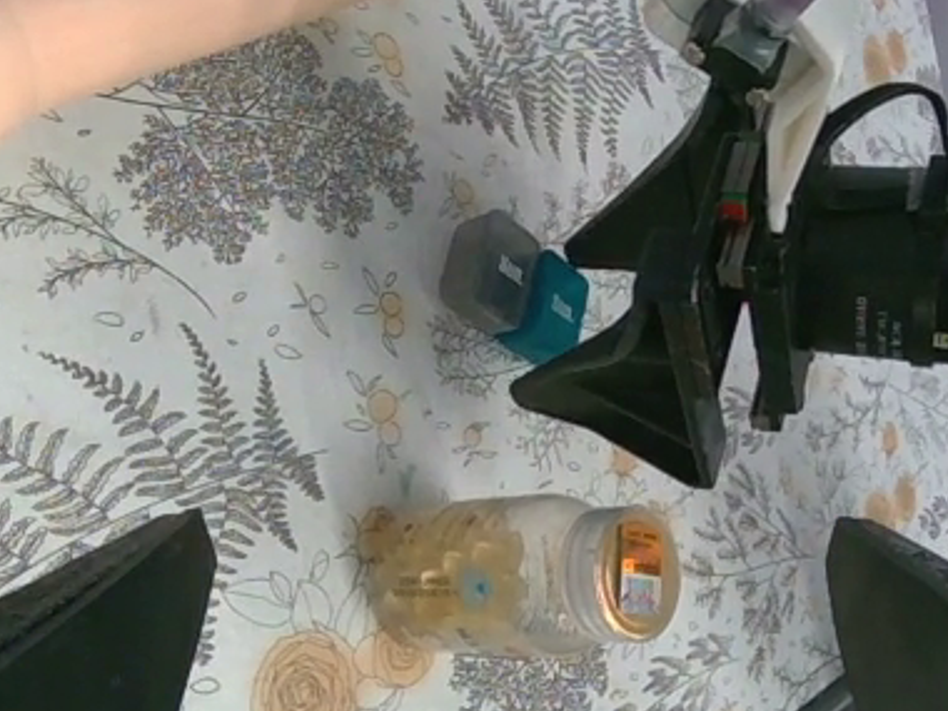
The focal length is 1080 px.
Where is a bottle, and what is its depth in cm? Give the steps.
Pixel: (530, 575)
Opposite edges: (518, 497), (518, 657)
Apparent size = 657 - 497 = 160 px
True size ≈ 4.8 cm
Depth = focal length × true size / apparent size = 1080 × 4.8 / 160 = 32.4 cm
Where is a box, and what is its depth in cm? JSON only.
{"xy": [515, 288], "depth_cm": 39.5}
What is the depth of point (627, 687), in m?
0.448
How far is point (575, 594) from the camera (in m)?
0.304
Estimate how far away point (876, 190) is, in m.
0.303
